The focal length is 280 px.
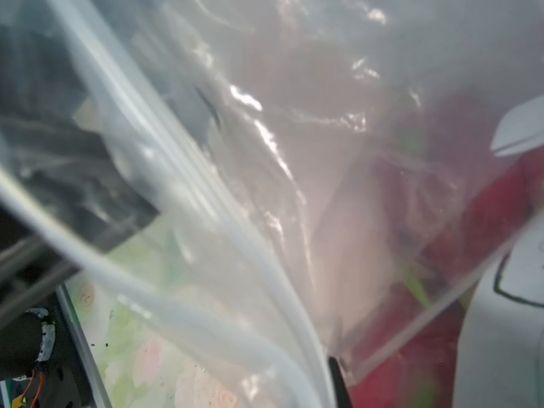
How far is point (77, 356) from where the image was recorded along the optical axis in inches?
13.43

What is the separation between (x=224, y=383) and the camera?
245 millimetres

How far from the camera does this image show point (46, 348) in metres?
0.346

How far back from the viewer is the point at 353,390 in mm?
192

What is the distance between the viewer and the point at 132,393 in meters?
0.296

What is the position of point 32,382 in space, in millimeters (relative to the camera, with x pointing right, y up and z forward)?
(-254, -180, 346)

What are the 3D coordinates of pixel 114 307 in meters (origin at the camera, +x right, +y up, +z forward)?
(-0.166, -0.105, 0.335)

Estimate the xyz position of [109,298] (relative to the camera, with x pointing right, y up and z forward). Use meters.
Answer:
(-0.176, -0.098, 0.343)

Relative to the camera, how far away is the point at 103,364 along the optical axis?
32.2 centimetres

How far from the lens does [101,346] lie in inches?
13.04

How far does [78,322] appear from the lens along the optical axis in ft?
1.169

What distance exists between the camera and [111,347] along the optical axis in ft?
1.059
